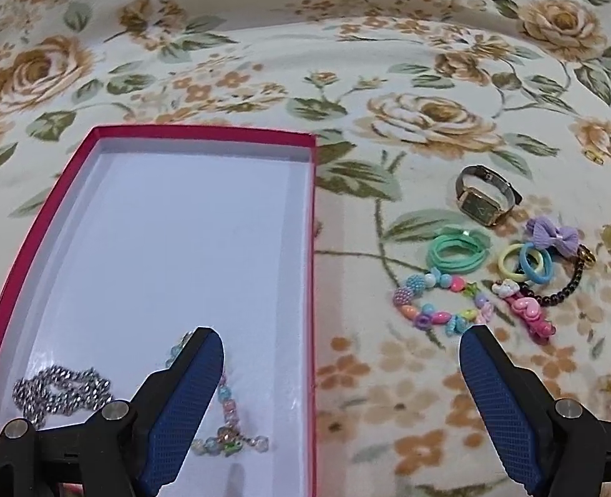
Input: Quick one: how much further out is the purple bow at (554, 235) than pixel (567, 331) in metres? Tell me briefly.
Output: Approximately 0.036 m.
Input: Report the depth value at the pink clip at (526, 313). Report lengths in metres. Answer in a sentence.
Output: It's roughly 0.235 m from the lens.
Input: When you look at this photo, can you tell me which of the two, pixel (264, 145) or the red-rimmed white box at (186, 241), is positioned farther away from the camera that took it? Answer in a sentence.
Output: Pixel (264, 145) is farther.
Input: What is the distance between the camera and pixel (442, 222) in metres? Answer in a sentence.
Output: The depth is 0.301 m.
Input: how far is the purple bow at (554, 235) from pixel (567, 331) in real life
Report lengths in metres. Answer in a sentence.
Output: They're about 0.082 m apart.
